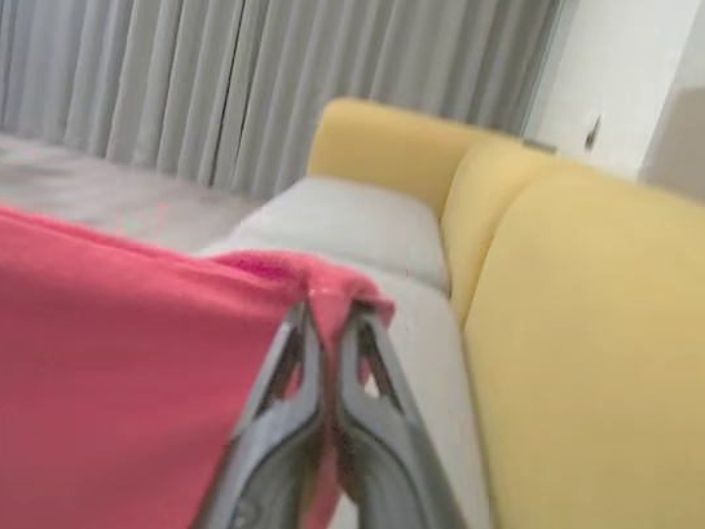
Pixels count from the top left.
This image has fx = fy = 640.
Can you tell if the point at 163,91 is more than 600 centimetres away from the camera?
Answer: no
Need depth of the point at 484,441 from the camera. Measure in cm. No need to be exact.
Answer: I'd estimate 88 centimetres.
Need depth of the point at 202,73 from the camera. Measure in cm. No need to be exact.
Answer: Maybe 346 centimetres.
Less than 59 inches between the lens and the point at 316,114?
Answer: no
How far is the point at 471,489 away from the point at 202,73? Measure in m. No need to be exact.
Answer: Somewhere around 3.21 metres.
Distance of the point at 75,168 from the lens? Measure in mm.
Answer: The camera is 3147 millimetres from the point at 75,168.
